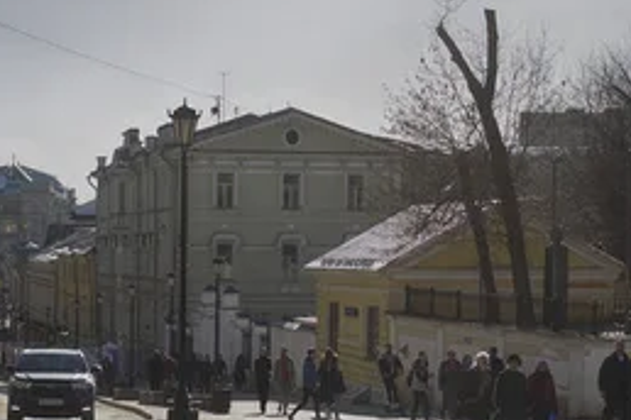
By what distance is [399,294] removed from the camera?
47.7m

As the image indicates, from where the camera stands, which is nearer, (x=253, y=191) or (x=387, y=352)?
(x=387, y=352)

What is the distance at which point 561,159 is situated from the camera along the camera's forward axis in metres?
59.4

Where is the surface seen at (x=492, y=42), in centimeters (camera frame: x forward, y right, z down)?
(3970, 423, -400)

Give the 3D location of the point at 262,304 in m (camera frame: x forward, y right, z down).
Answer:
(74.58, -2.38, 4.25)

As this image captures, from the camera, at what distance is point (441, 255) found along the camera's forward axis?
4836 cm

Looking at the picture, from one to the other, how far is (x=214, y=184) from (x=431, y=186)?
23919 mm

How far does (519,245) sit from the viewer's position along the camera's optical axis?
39683 mm

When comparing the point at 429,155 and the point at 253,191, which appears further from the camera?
the point at 253,191

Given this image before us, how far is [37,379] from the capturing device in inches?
1235

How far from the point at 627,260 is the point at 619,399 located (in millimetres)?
29135

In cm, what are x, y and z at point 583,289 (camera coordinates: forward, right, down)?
(4805, 772, 230)

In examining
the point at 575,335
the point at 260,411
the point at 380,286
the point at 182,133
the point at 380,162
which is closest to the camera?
the point at 182,133

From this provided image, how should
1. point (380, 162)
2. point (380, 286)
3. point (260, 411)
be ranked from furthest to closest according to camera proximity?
point (380, 162), point (380, 286), point (260, 411)

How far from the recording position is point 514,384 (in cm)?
2389

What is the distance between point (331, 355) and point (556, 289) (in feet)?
20.2

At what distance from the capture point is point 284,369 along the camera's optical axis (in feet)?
143

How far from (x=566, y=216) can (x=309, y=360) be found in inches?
938

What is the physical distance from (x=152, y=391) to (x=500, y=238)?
444 inches

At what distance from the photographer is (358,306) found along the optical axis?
5114 cm

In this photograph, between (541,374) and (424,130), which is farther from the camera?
(424,130)

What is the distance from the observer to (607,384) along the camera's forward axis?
25.0 metres

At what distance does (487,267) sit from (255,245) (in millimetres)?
30283
